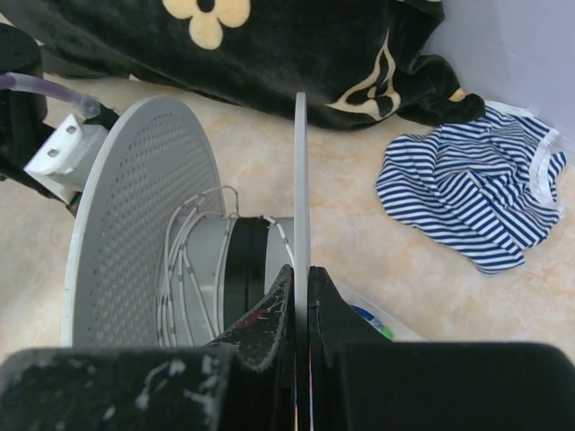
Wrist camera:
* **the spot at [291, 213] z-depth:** 21.8 inches
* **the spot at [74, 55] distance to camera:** 22.0 inches
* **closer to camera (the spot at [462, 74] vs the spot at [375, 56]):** The spot at [375, 56]
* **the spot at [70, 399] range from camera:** 1.3 inches
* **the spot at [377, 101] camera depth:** 19.9 inches
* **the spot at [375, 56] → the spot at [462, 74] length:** 6.8 inches
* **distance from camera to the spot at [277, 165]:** 22.9 inches
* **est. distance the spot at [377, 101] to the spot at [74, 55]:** 16.7 inches
